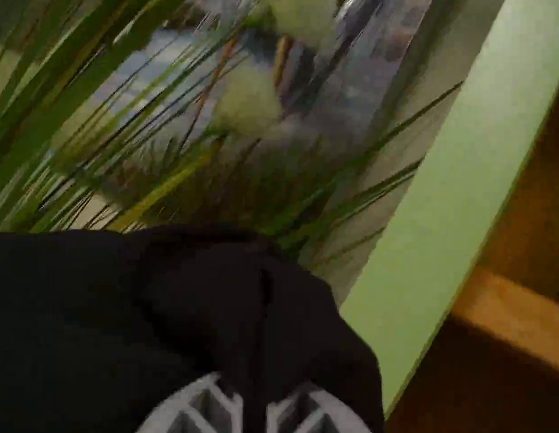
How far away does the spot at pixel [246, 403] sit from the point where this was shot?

3.9 inches

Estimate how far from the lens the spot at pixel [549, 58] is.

9.5 inches

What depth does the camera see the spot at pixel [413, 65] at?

24.1 inches

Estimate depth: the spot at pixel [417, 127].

23.3 inches

